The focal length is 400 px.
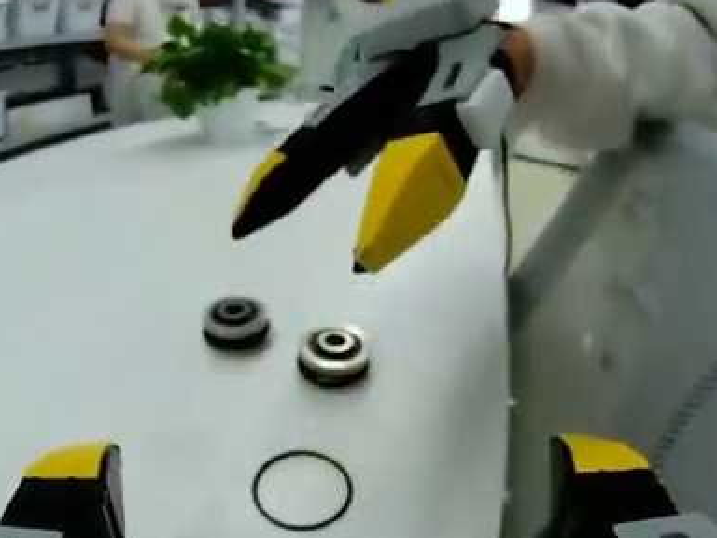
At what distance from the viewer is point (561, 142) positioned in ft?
0.816

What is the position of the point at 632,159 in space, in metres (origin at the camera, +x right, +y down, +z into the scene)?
(0.229, -0.088, 0.264)

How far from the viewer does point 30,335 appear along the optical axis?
0.213 meters

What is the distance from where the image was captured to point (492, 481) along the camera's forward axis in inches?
6.61

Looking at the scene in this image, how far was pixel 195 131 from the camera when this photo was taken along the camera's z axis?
98.3 cm

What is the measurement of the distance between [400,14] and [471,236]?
307 mm

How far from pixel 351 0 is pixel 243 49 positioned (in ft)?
2.263

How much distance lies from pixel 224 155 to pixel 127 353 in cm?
57.3

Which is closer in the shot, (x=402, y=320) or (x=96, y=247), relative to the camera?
(x=402, y=320)

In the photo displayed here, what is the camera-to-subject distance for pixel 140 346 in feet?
0.747

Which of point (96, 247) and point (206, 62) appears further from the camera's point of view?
point (206, 62)

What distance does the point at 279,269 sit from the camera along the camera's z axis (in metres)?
0.334

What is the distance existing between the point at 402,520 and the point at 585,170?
1.046 feet

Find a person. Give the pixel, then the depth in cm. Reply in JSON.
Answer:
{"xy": [142, 0], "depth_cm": 115.5}

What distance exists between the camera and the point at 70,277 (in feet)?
0.938

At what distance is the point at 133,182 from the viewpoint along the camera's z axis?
0.546 metres

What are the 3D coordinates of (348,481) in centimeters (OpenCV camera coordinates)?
(-0.3, 9.7, 16.5)

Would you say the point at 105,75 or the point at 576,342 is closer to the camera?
the point at 576,342
